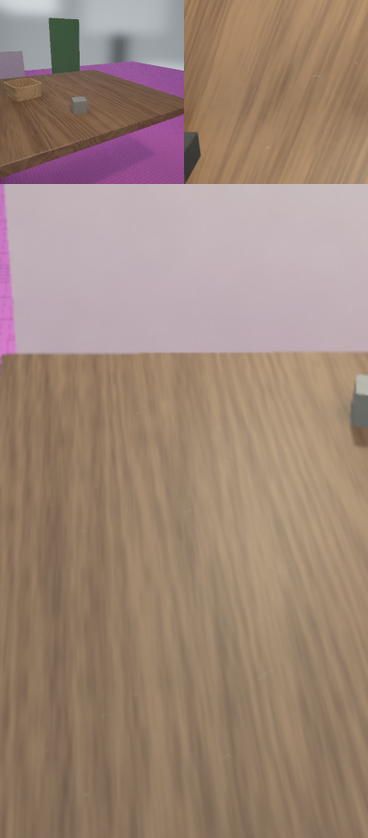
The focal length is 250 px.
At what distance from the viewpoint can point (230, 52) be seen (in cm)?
22.2

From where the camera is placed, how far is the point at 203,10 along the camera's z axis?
0.227m

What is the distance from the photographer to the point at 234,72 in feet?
0.727

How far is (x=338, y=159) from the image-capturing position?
0.663 ft

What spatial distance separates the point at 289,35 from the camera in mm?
209

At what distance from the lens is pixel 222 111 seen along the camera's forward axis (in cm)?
22.5

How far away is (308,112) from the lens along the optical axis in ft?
0.679

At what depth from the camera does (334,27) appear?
0.201 m
